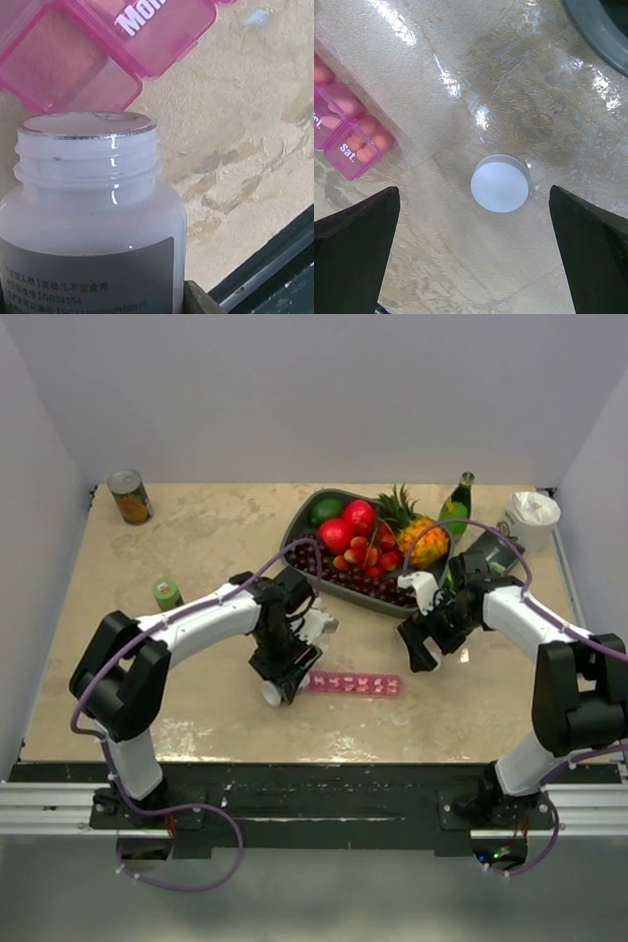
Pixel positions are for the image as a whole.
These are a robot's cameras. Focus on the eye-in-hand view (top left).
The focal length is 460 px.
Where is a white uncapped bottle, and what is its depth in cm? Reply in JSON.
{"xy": [88, 307], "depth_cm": 10.5}
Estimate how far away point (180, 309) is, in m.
0.119
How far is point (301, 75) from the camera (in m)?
0.179
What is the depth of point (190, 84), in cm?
16.6
